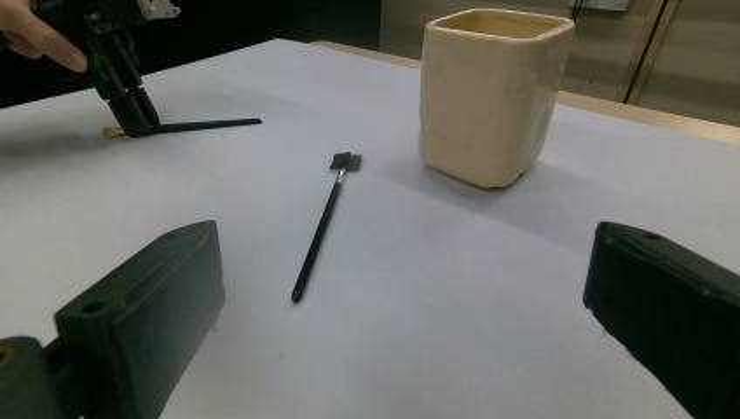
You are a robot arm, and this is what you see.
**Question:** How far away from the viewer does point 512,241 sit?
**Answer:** about 24.3 cm

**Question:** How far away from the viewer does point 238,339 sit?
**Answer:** about 19.2 cm

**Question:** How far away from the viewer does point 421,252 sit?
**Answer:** about 23.8 cm

